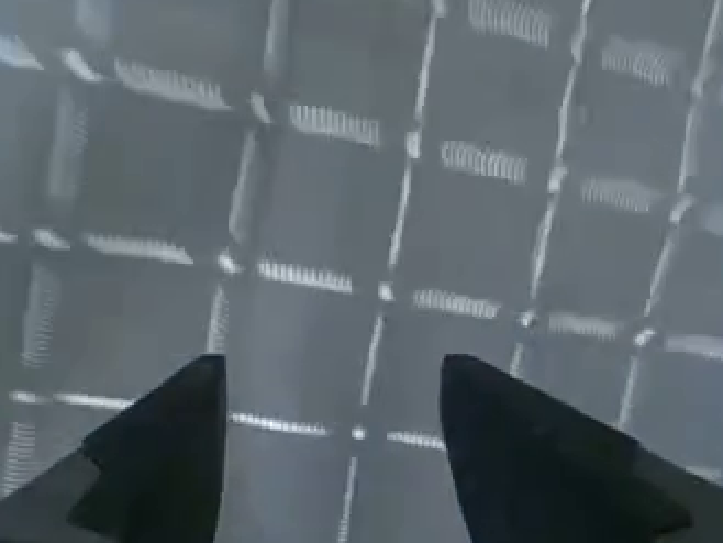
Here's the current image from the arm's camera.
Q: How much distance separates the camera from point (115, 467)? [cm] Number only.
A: 6.6
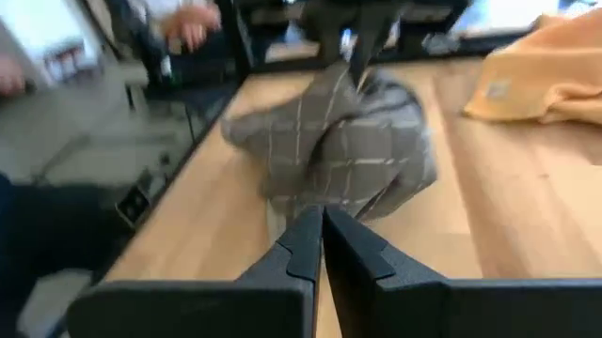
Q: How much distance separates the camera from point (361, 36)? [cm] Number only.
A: 24.1
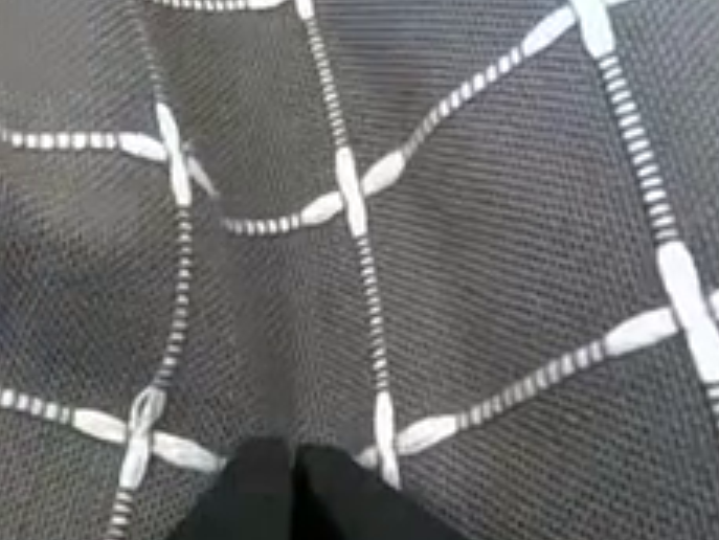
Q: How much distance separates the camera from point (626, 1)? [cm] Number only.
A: 11.9
